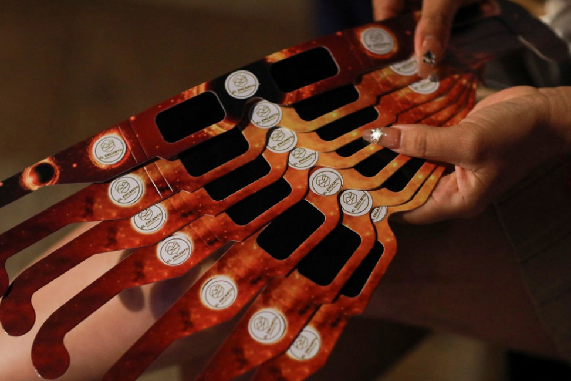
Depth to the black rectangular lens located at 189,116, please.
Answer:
17 inches from the camera.
